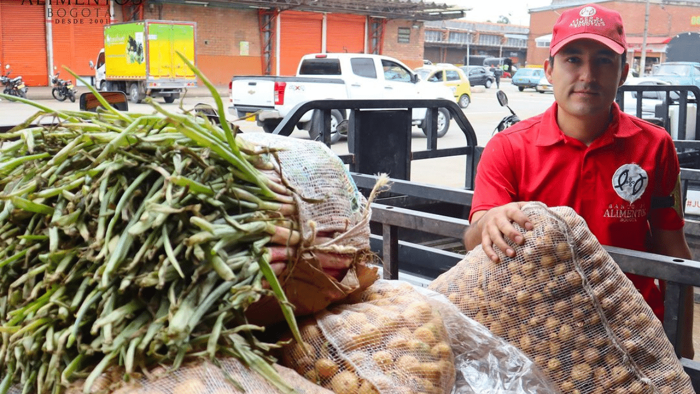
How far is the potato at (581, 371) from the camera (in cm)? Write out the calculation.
Edges: (570, 371), (592, 371)
True size: about 5.5 cm
Size in pixels = 592 - 570 = 22 px
Focal length: about 700 px
Depth = focal length * true size / size in pixels = 700 * 5.5 / 22 = 175.0 cm
